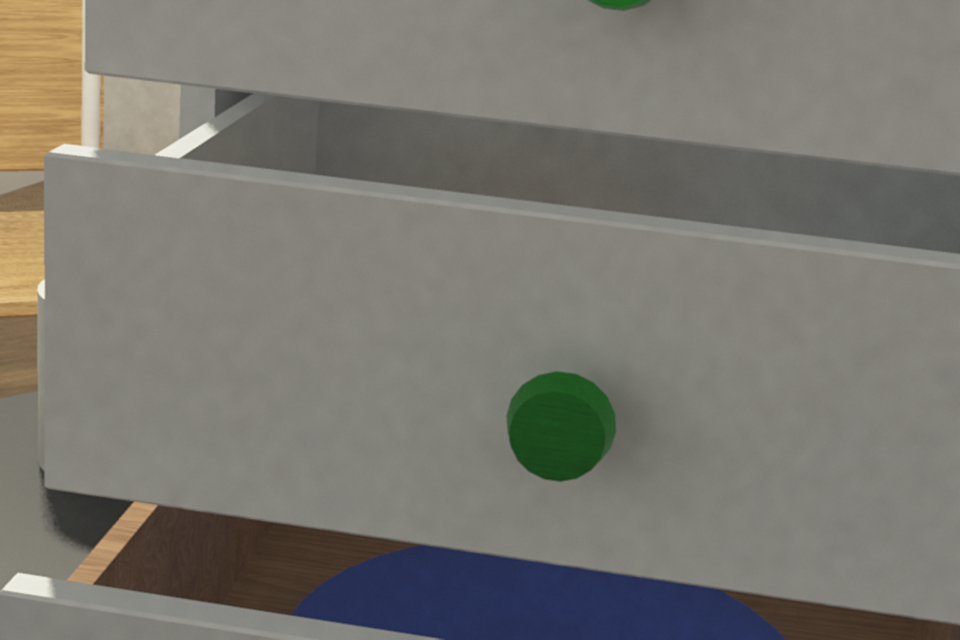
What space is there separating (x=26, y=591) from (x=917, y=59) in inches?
10.73

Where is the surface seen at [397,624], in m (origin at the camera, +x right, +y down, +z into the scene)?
(-0.031, 0.114, 0.619)

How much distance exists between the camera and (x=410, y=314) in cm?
43.2

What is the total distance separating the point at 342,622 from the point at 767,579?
0.709ft

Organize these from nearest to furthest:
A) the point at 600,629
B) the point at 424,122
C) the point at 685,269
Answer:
the point at 685,269 < the point at 600,629 < the point at 424,122

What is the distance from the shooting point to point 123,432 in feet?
1.495

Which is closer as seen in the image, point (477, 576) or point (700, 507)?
point (700, 507)

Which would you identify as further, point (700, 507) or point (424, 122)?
point (424, 122)

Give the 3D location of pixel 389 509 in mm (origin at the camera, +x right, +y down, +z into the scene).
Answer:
(-25, 52, 450)

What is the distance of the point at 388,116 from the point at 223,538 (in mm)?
187

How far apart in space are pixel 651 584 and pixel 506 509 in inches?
8.93

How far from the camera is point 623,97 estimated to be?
433 mm

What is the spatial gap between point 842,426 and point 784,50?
0.098 meters

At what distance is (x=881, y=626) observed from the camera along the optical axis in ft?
2.182

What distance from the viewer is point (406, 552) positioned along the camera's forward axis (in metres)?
0.660

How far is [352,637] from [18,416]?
445 mm

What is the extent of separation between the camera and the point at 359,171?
0.694 meters

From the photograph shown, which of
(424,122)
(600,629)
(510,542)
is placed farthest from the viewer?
(424,122)

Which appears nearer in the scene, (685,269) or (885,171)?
(685,269)

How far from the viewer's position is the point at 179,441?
0.454 m

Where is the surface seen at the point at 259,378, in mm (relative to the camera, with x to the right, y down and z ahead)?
(-59, 16, 444)

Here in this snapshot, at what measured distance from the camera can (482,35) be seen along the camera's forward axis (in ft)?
1.423

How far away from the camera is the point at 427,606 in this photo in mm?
634
